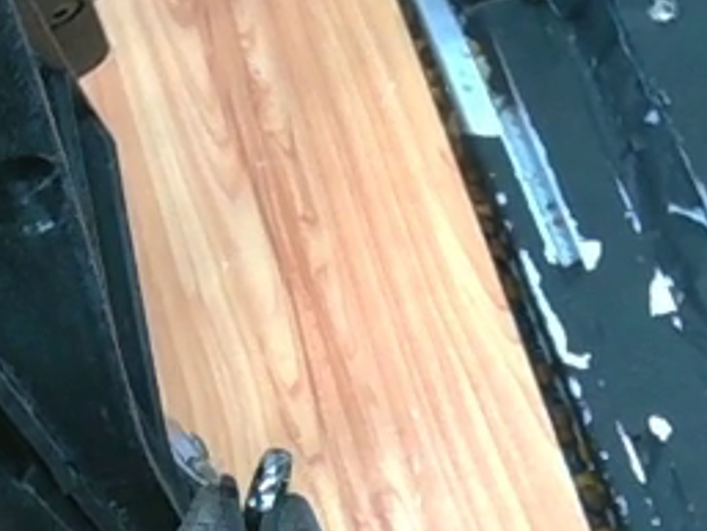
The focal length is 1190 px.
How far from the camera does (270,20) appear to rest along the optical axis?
1.470 ft

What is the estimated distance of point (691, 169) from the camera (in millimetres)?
403

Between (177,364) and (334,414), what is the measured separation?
0.182 feet

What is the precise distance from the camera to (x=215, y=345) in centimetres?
39.5

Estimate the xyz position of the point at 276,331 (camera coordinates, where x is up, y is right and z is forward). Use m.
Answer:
(-0.023, -0.026, 0.395)

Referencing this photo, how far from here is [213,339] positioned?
1.299ft

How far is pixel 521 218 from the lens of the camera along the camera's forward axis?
0.405 metres

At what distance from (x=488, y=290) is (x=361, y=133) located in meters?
0.074

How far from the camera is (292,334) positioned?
0.394m

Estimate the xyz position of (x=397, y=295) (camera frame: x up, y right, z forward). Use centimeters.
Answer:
(-1.1, 1.4, 39.7)

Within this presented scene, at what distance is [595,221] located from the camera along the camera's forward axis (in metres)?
0.403

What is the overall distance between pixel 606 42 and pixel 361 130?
0.090 m

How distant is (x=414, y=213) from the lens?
410mm

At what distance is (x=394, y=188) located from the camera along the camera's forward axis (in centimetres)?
41.4

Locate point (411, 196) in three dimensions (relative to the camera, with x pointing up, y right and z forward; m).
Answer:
(0.022, 0.019, 0.413)
